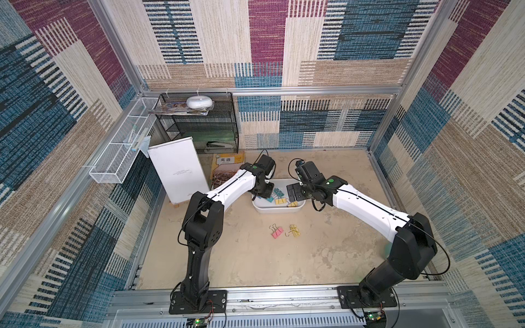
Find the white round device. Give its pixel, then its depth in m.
(200, 102), 0.881 m
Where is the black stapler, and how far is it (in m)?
(212, 143), 1.124 m
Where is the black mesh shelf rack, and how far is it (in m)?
(215, 132), 1.115 m
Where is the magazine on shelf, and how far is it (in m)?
(181, 108), 0.917 m
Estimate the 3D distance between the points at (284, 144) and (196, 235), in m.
0.840
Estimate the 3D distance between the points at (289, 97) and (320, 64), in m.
0.201
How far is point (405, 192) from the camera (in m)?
0.991
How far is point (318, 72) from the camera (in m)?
0.918
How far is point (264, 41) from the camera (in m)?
0.807
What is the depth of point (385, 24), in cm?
77.5
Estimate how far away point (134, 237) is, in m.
0.895
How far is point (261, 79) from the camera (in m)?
0.934
